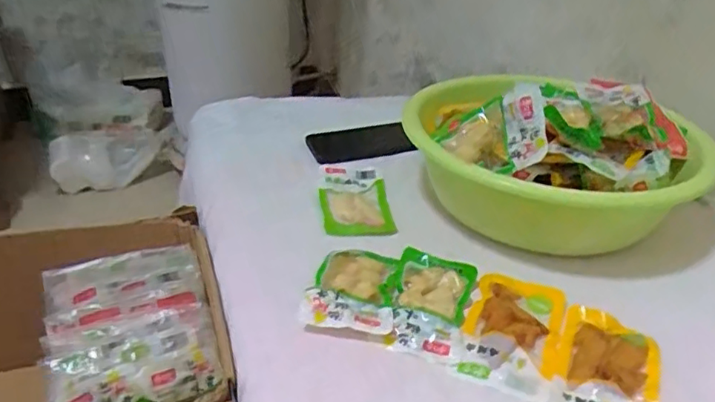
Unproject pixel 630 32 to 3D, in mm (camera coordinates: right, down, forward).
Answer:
(368, -228, 801)

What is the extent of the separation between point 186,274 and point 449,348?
1.072 feet

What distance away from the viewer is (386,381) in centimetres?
46.5

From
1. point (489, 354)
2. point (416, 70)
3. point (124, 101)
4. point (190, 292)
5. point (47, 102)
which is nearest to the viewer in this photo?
point (489, 354)

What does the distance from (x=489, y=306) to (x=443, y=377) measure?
0.094 meters

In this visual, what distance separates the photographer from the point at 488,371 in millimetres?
483

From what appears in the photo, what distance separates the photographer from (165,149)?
1716mm

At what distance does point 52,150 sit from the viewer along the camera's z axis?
1711 millimetres

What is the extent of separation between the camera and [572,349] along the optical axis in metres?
0.499

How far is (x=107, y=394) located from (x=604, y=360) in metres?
0.447

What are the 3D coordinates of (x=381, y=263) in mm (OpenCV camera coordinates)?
(24, 61, 580)

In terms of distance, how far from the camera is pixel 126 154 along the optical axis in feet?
5.488

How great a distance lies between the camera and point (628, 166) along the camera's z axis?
25.06 inches

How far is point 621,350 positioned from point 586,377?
50mm

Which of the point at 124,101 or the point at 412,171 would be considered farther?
the point at 124,101

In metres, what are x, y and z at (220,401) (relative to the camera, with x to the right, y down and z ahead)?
(-0.109, 0.160, 0.472)

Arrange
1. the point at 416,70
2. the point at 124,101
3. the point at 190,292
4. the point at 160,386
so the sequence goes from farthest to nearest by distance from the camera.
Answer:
the point at 124,101
the point at 416,70
the point at 190,292
the point at 160,386

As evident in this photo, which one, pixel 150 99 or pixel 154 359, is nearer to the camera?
pixel 154 359

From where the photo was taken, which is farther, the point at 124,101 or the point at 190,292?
the point at 124,101

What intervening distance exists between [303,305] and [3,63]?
2.279 metres

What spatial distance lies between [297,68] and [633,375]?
1.712 meters

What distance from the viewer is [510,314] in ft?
1.745

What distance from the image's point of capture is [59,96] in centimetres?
210.6
